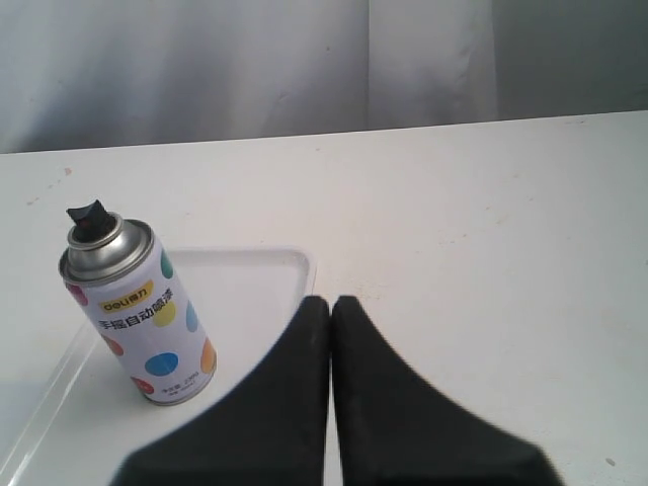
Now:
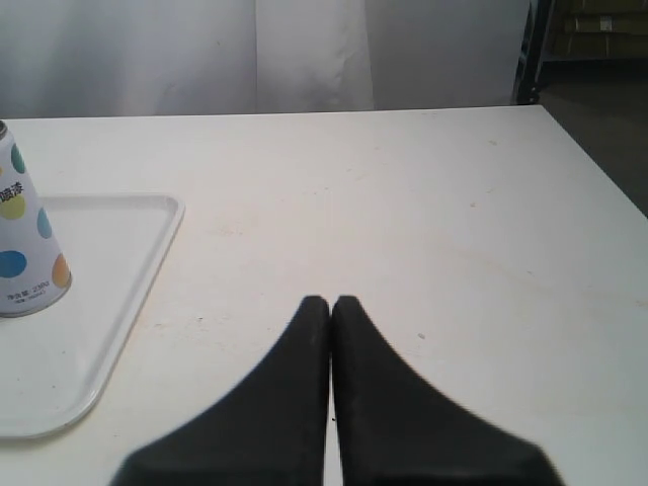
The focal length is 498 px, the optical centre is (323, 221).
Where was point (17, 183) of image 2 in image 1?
[167, 290]
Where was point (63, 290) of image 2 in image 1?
[210, 373]
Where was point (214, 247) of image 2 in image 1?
hidden
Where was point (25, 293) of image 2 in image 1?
[178, 386]
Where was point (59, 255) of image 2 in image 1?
[205, 342]
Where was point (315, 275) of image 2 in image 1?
[470, 364]
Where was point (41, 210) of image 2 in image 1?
[188, 305]
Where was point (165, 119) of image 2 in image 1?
[280, 141]
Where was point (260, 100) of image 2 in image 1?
[373, 105]
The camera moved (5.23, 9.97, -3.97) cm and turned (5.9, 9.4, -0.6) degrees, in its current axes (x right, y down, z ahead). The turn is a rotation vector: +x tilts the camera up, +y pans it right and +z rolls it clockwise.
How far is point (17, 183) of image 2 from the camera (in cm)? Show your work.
Same point in image 1: (167, 290)
Lens distortion: small
Corrected for the turn = (167, 290) rotated by (-5.9, -9.4, 0.6) degrees = (66, 348)
Shift in y = 348 − 183 = 165 px
Pixels from centre = 348 − 221 = 127 px
Depth = (focal length × move down − pixels from centre × move ahead) / shift = (498 × 9.97 − 127 × (-3.97)) / 165 = (4965.06 − (-504.19)) / 165 = 5469.25 / 165 = 33.1 cm
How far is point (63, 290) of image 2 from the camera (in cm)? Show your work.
Same point in image 1: (210, 373)
Lens distortion: small
Corrected for the turn = (210, 373) rotated by (-5.9, -9.4, 0.6) degrees = (111, 440)
Shift in y = 440 − 290 = 150 px
Pixels from centre = 440 − 221 = 219 px
Depth = (focal length × move down − pixels from centre × move ahead) / shift = (498 × 9.97 − 219 × (-3.97)) / 150 = (4965.06 − (-869.43)) / 150 = 5834.49 / 150 = 38.9 cm
